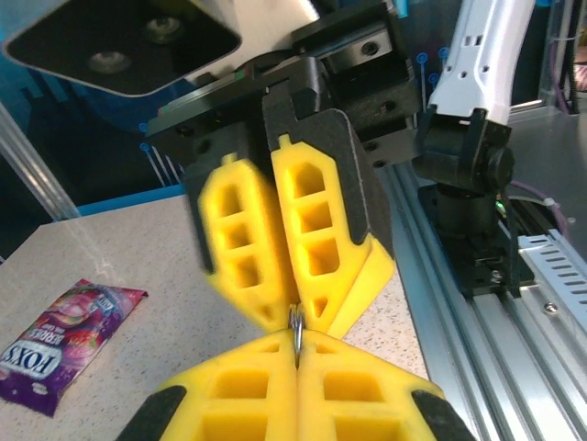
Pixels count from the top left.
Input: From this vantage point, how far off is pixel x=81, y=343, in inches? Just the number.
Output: 16.1
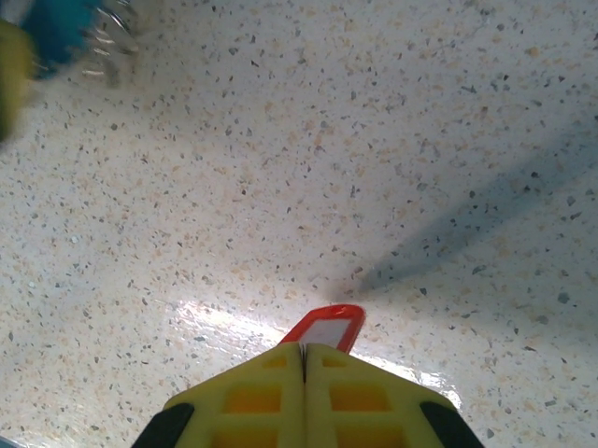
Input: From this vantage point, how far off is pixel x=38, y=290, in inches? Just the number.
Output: 7.8
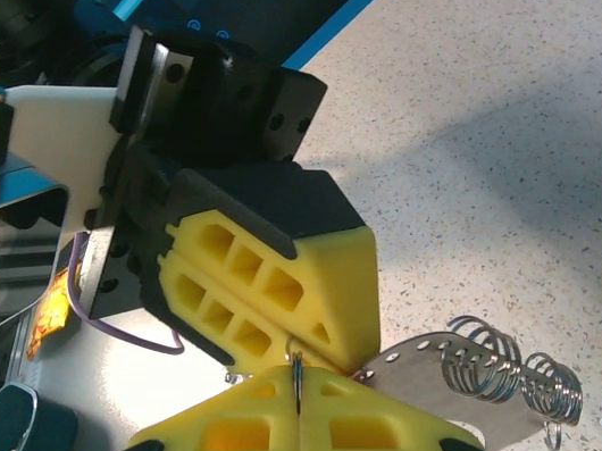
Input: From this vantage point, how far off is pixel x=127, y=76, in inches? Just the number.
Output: 5.0
